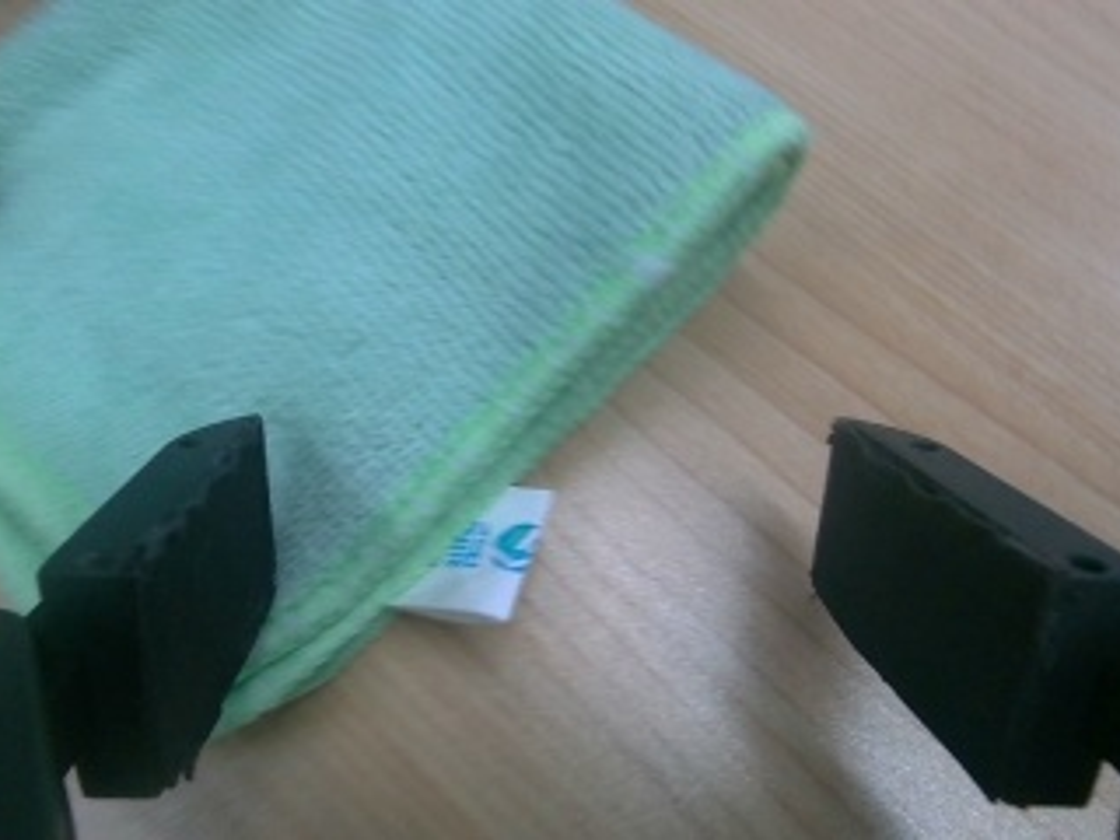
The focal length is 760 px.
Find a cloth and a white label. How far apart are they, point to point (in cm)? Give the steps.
Cloth: pixel (316, 225), depth: about 10.7 cm
White label: pixel (488, 558), depth: about 10.2 cm
Gap in the image plane: about 5.2 cm
Depth gap = 10.7 - 10.2 = 0.5 cm
Straight-line distance = sqrt(gap in the image plane^2 + depth gap^2) = sqrt(5.2^2 + 0.5^2) = 5.2 cm
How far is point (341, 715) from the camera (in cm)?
10.4
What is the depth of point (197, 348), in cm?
10.4
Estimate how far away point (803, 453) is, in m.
0.117
